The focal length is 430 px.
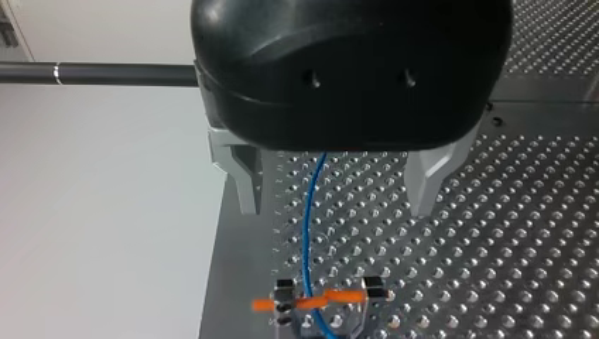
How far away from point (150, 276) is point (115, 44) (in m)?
1.70

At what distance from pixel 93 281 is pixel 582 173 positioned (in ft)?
1.47

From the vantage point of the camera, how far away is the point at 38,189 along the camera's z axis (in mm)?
402

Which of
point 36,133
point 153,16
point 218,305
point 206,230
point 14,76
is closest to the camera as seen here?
point 218,305

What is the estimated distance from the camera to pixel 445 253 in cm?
34.1

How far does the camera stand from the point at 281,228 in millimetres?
356

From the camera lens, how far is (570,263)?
0.34 meters

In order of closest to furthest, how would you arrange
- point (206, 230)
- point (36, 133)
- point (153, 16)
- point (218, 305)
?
point (218, 305), point (206, 230), point (36, 133), point (153, 16)

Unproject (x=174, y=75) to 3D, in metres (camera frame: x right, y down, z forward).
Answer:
(-0.177, -0.147, 0.588)

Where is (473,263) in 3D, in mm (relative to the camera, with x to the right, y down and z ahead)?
(133, 63, 338)

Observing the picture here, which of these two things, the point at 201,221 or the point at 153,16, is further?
the point at 153,16

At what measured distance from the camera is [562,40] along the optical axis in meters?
0.63

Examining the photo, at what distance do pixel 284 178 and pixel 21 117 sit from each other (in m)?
0.33

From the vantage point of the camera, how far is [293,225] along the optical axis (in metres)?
0.36

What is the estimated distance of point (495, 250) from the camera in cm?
34.5

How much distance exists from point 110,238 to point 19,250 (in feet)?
0.23

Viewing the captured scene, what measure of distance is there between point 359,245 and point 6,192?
0.33m

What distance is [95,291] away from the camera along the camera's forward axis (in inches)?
12.60

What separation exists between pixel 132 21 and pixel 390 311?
172.7cm

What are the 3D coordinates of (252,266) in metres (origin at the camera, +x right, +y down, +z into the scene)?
(-0.040, 0.064, 0.328)

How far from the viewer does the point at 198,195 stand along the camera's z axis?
15.88 inches

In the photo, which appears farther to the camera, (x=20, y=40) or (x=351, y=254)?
(x=20, y=40)

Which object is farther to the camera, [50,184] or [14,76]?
[14,76]
